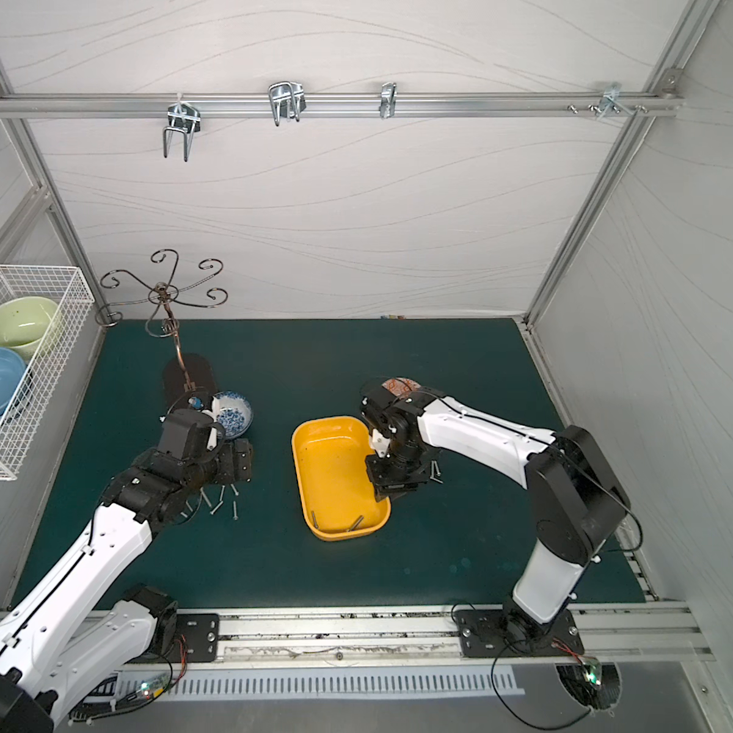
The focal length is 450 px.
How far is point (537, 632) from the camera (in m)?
0.647
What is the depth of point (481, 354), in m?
1.172
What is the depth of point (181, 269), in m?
0.883
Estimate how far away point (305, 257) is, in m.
1.136
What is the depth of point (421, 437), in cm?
66.0
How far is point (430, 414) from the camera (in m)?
0.642
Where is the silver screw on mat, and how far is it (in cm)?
(221, 499), 90.6 cm
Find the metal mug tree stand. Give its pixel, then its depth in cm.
(165, 295), 84.0 cm
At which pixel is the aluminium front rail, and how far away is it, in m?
(311, 635), 0.767 m
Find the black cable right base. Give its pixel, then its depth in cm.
(458, 603), 77.9 cm
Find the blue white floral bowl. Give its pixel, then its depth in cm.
(234, 413), 102.7 cm
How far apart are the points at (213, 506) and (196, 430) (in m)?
0.355
